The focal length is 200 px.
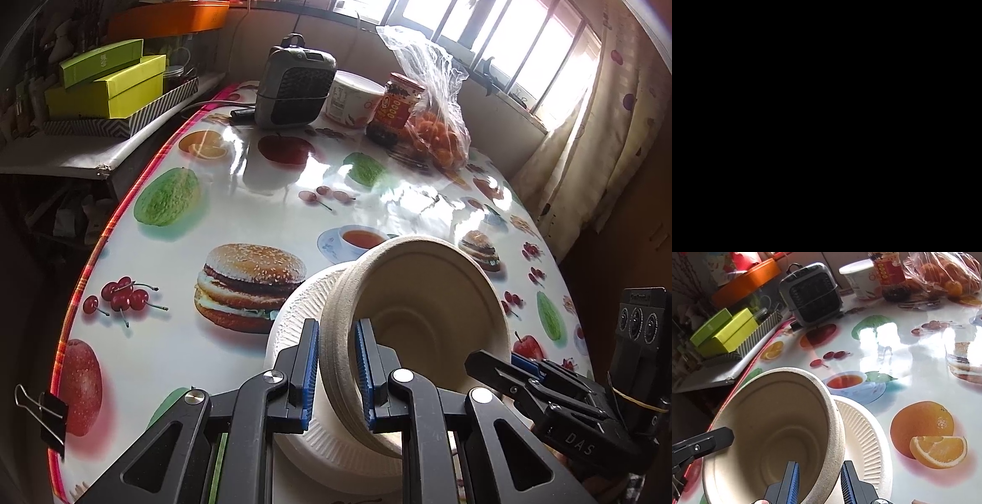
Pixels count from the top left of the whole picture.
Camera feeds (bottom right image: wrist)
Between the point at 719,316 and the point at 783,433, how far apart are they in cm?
52.4

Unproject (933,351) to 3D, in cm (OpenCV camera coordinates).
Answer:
(14.5, -4.2, 24.0)

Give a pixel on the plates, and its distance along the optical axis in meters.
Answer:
[865, 441], 0.157 meters

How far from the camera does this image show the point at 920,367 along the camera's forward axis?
230 mm

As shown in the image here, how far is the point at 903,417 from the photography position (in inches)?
7.43

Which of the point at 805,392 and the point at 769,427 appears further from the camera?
the point at 769,427

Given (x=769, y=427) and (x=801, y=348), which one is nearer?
(x=769, y=427)

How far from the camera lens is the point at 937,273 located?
12.87 inches

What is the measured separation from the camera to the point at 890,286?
37.9 centimetres

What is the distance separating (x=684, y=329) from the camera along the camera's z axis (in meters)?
0.868

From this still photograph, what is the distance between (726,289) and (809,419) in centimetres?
70.3

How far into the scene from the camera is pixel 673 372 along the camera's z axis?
848 millimetres

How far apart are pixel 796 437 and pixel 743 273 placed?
65.4 centimetres

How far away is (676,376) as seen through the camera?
2.796 ft

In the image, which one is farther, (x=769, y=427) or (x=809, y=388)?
(x=769, y=427)

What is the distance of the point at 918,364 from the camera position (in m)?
0.234

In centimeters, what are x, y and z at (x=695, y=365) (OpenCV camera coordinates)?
(-63.2, -9.1, 80.8)

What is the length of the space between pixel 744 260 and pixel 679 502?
770mm
